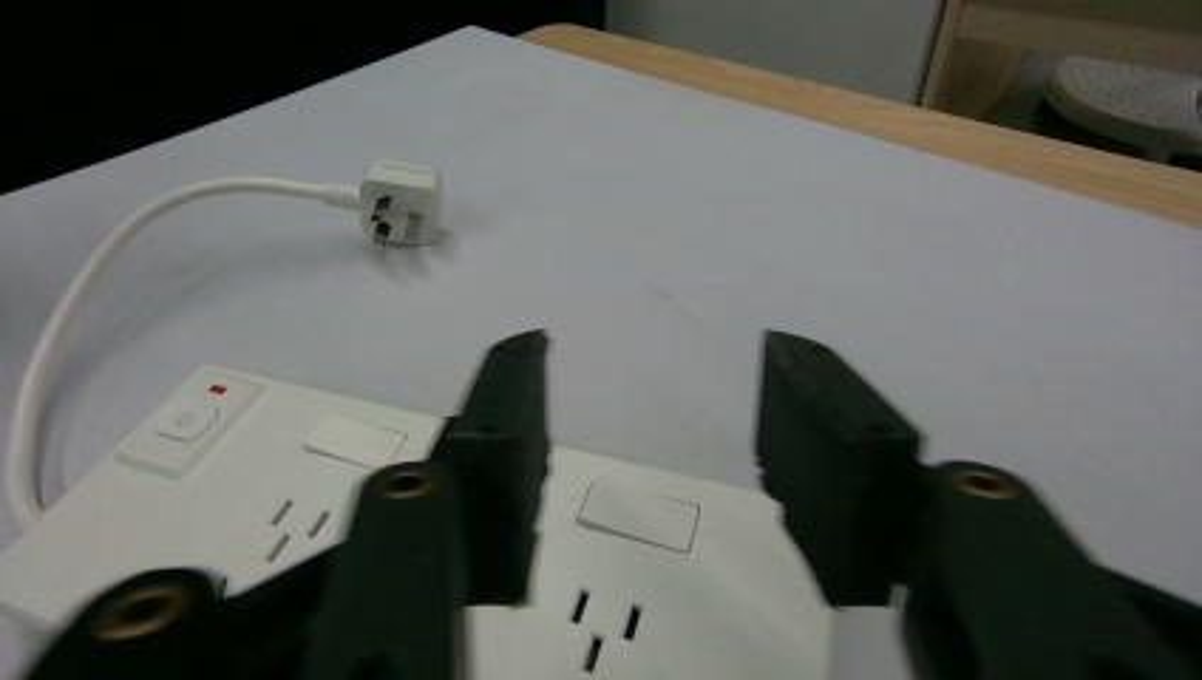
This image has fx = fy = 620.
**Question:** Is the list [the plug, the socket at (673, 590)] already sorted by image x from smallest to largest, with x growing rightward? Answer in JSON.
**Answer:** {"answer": "yes"}

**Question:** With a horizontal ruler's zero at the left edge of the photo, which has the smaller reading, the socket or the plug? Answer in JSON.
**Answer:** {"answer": "the plug"}

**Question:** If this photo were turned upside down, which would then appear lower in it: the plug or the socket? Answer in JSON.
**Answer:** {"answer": "the plug"}

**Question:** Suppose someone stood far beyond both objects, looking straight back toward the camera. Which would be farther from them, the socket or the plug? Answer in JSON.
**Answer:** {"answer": "the socket"}

